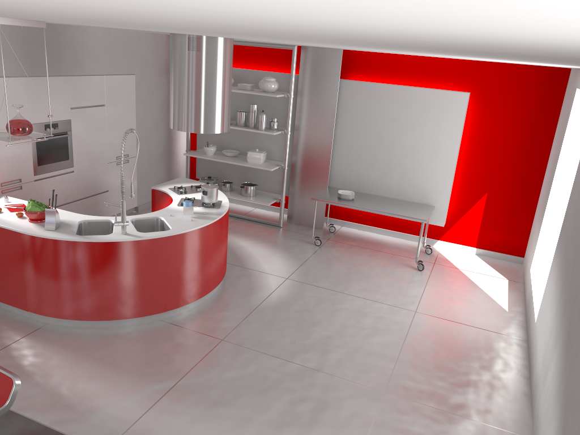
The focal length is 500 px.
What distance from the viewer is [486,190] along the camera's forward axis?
6.86 m

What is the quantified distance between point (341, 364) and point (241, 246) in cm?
274

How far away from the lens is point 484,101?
6581mm

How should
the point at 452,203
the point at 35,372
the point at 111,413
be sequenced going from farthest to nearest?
the point at 452,203
the point at 35,372
the point at 111,413

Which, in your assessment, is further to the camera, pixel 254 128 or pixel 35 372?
pixel 254 128

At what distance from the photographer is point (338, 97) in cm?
701

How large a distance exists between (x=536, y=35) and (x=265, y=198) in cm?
677

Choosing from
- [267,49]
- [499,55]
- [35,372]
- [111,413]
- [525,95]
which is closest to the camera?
[499,55]

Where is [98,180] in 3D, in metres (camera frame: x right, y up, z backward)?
(-2.58, 0.49, -6.78)

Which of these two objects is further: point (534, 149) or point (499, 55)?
point (534, 149)

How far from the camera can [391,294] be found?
572 cm

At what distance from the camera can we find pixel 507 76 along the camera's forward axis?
21.0 ft

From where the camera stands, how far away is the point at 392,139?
688 centimetres

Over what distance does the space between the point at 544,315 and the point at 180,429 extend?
3143 millimetres

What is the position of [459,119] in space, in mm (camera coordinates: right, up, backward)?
(2181, 1261, -6481)

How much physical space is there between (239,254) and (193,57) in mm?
2572

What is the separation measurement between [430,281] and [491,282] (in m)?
0.80

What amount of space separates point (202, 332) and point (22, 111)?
3.18m

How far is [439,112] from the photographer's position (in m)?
6.55

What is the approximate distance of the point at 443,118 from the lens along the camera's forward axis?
6.55m

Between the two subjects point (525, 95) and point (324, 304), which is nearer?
point (324, 304)

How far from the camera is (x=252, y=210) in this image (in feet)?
26.9

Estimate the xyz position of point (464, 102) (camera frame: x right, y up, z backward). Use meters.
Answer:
(2.22, 1.46, -6.40)
